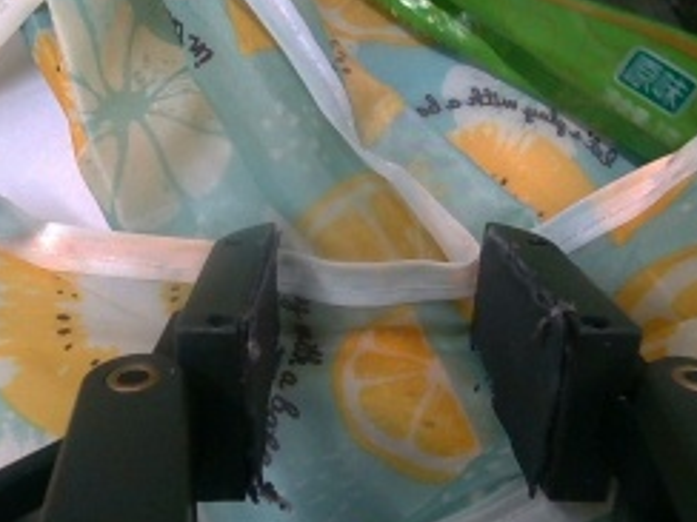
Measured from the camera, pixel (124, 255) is 11 centimetres away.
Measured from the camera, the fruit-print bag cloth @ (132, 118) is 13 centimetres away.
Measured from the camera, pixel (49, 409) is 10 centimetres away.
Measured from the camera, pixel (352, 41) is 15 centimetres away.
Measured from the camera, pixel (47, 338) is 10 centimetres away.
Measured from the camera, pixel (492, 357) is 9 centimetres away.
